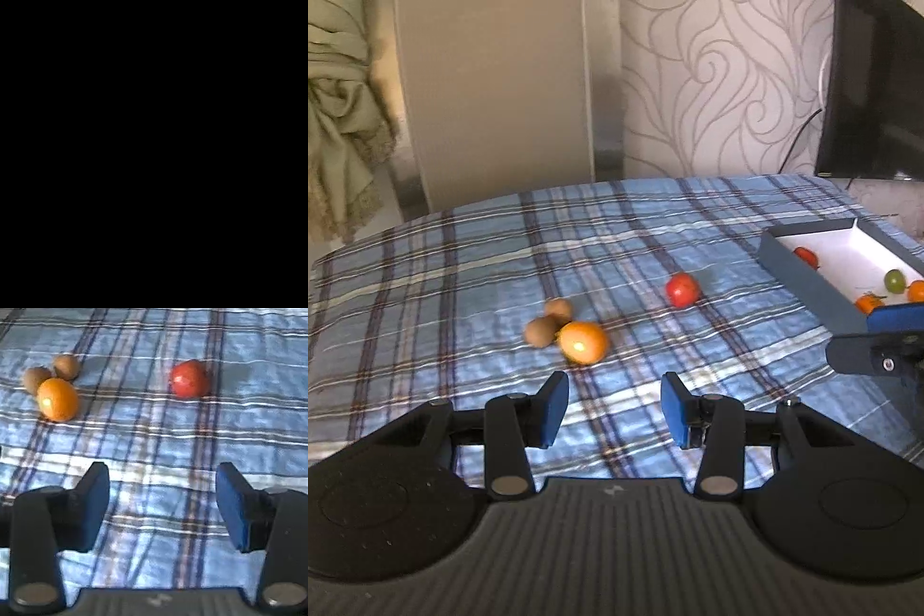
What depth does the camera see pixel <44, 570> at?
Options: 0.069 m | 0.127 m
0.069 m
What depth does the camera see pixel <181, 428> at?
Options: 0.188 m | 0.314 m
0.314 m
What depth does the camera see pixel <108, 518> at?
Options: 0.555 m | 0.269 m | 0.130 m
0.269 m
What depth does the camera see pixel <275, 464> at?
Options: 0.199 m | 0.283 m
0.283 m
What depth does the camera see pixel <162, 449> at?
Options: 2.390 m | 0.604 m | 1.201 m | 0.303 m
0.303 m
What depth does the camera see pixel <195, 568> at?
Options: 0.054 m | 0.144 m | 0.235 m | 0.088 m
0.235 m
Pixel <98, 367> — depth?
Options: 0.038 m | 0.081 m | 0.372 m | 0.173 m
0.372 m
